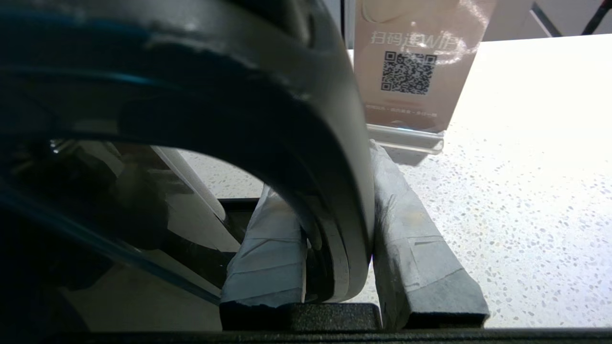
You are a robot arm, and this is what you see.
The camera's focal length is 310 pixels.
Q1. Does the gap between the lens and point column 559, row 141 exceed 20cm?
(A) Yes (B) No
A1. A

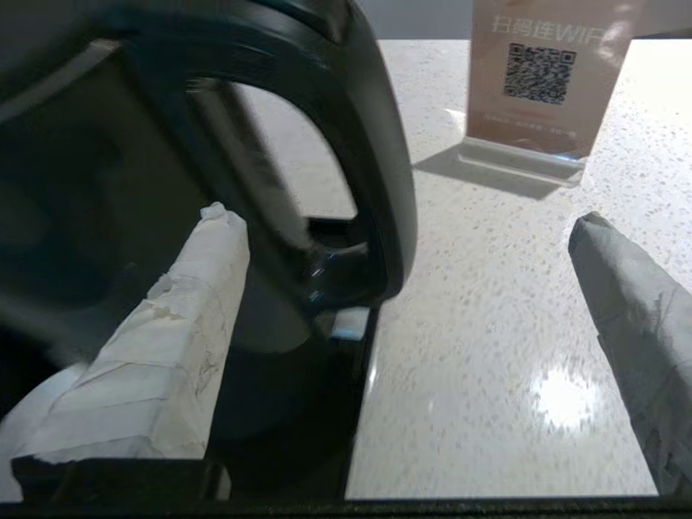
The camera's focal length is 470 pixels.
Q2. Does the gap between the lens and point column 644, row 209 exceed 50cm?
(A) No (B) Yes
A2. A

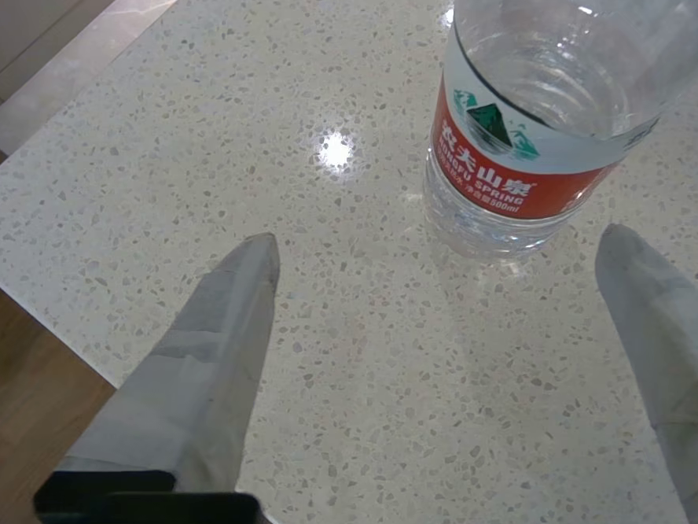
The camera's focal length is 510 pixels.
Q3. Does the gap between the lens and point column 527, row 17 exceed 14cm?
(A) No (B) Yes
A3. A

